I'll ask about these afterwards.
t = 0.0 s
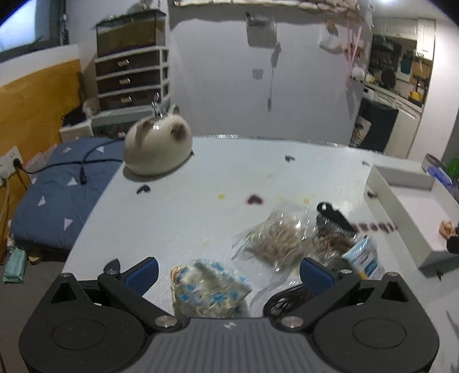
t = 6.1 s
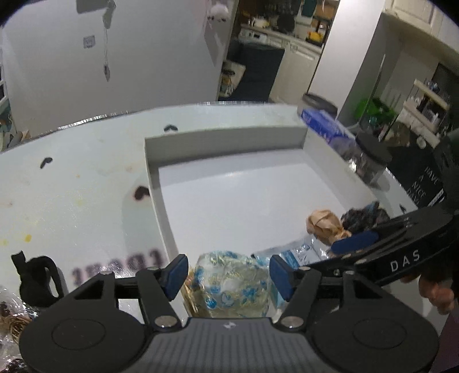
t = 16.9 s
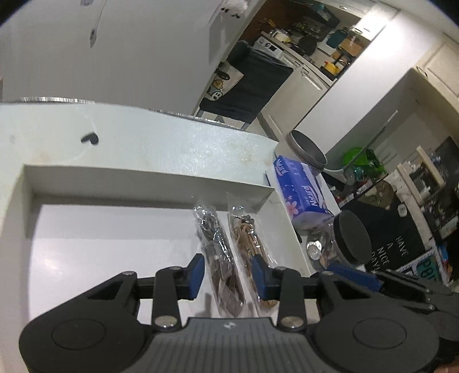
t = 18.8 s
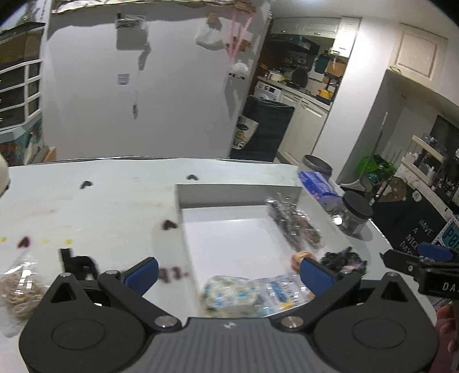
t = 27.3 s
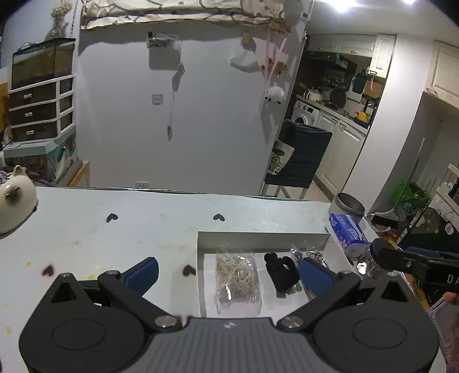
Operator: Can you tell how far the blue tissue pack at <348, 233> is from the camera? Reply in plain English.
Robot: The distance from the camera to the blue tissue pack at <348, 233> comes out to 48.0 centimeters.
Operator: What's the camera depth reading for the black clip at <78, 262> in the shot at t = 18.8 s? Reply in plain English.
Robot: The depth of the black clip at <78, 262> in the shot at t = 18.8 s is 24.0 centimeters.
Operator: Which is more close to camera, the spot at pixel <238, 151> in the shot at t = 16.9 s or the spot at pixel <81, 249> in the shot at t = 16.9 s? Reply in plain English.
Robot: The nearer to the camera, of the spot at pixel <238, 151> in the shot at t = 16.9 s and the spot at pixel <81, 249> in the shot at t = 16.9 s, is the spot at pixel <81, 249> in the shot at t = 16.9 s.
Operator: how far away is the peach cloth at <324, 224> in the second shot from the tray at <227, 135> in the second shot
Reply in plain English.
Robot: Between the tray at <227, 135> in the second shot and the peach cloth at <324, 224> in the second shot, the distance is 20.3 centimeters.
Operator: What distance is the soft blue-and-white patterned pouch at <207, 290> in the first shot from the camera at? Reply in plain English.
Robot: The soft blue-and-white patterned pouch at <207, 290> in the first shot sits 20.4 centimeters from the camera.
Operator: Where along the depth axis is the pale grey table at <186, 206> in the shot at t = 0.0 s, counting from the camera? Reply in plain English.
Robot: The distance between the lens and the pale grey table at <186, 206> in the shot at t = 0.0 s is 37.2 centimeters.
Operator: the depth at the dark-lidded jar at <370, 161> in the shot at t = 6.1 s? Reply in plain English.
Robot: The estimated depth of the dark-lidded jar at <370, 161> in the shot at t = 6.1 s from the camera is 36.1 centimeters.
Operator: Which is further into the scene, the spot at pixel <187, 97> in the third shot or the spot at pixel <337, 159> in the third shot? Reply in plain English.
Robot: Between the spot at pixel <187, 97> in the third shot and the spot at pixel <337, 159> in the third shot, the greater distance from the camera belongs to the spot at pixel <337, 159> in the third shot.
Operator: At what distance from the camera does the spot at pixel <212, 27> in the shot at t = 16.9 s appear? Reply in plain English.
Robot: The spot at pixel <212, 27> in the shot at t = 16.9 s has a depth from the camera of 65.0 centimeters.
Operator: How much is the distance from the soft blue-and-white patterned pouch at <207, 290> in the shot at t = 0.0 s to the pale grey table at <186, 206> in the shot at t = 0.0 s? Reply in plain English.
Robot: distance from the soft blue-and-white patterned pouch at <207, 290> in the shot at t = 0.0 s to the pale grey table at <186, 206> in the shot at t = 0.0 s is roughly 19.6 centimeters
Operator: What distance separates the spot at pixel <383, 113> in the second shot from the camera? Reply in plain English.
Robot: The spot at pixel <383, 113> in the second shot sits 127.9 centimeters from the camera.
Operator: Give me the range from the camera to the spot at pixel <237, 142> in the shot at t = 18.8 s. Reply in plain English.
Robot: The estimated depth of the spot at pixel <237, 142> in the shot at t = 18.8 s from the camera is 134.8 centimeters.
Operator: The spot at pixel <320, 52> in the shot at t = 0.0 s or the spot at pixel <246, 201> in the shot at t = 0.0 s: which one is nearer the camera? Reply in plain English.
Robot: Of the spot at pixel <320, 52> in the shot at t = 0.0 s and the spot at pixel <246, 201> in the shot at t = 0.0 s, the lower depth value goes to the spot at pixel <246, 201> in the shot at t = 0.0 s.
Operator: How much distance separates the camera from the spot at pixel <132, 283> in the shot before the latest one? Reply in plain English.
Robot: The depth at the spot at pixel <132, 283> in the shot before the latest one is 10.0 centimeters.
